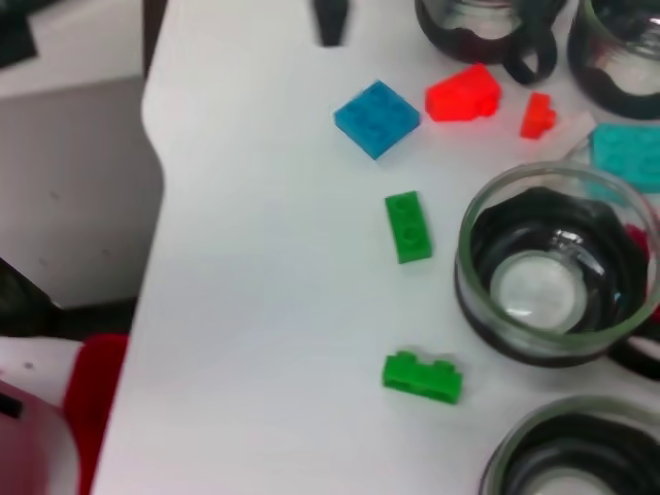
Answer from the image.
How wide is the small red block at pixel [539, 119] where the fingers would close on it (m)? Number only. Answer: 0.014
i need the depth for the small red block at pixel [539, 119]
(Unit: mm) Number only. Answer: 304
